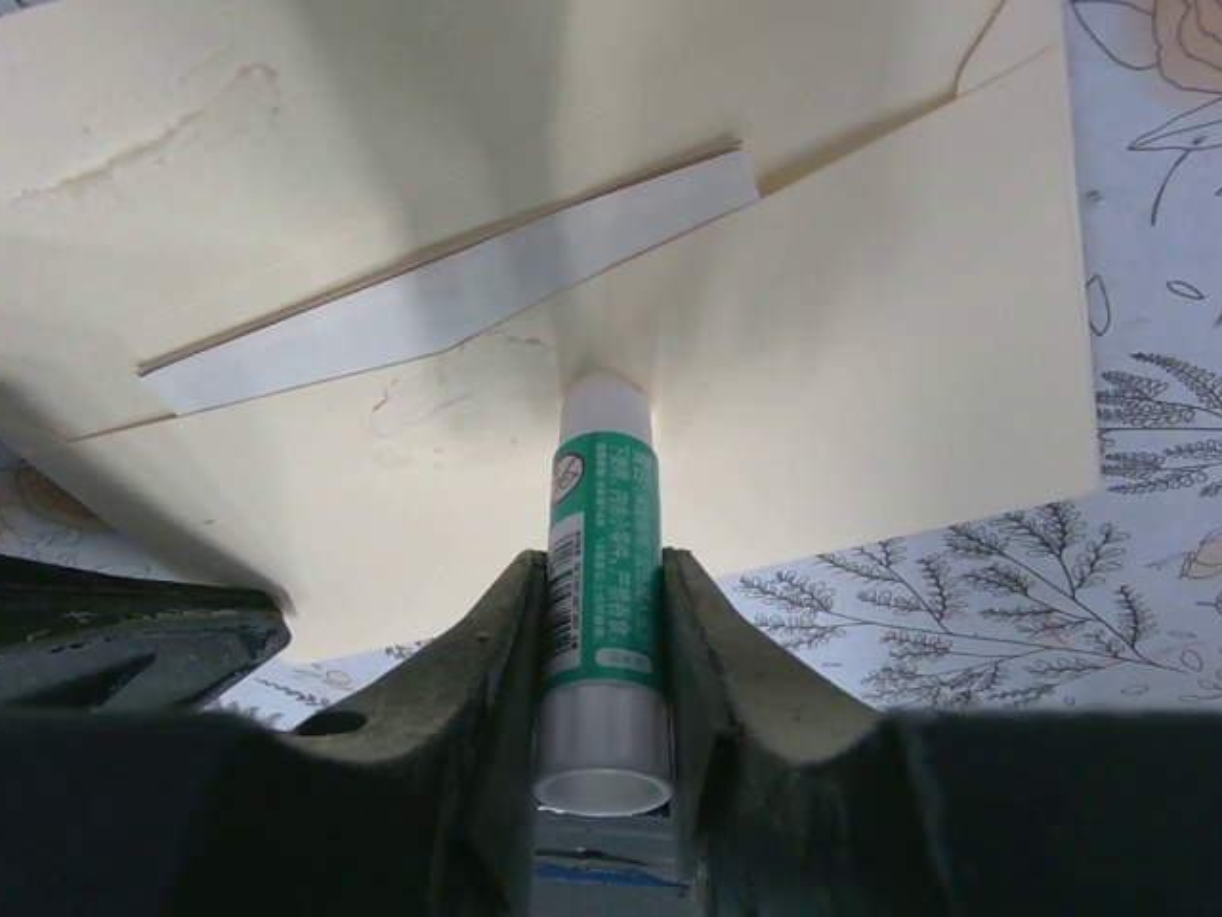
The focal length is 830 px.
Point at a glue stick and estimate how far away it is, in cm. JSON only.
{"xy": [604, 774], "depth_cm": 10.9}
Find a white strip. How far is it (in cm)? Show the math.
Pixel: (401, 319)
Endpoints: (441, 259), (471, 335)
Size in the image = √((471 − 441)² + (335 − 259)²) = 82 px
Physical size ≈ 1.5 cm
Distance = focal length × physical size / size in the image = 830 × 1.5 / 82 = 15.2 cm
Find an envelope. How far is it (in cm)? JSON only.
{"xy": [222, 151], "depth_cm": 13.4}
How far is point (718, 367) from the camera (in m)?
0.158
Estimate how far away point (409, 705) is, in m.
0.080
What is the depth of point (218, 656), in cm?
20.7
